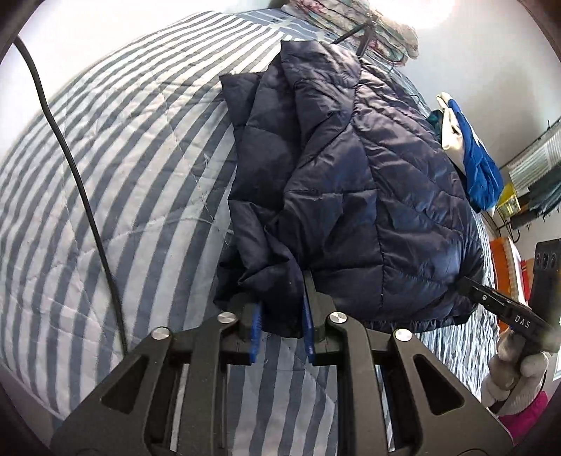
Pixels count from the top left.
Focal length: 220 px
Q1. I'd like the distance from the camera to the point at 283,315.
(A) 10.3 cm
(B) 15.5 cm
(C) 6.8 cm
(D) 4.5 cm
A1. (A)

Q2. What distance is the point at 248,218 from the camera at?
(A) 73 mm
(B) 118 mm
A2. (B)

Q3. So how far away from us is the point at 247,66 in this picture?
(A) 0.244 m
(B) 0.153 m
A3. (A)

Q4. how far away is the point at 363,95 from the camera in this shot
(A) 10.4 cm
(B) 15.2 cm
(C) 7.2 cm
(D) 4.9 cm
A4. (B)

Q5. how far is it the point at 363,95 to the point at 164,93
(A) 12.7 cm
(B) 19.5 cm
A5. (B)

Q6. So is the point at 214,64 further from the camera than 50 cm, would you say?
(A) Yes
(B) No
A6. (B)

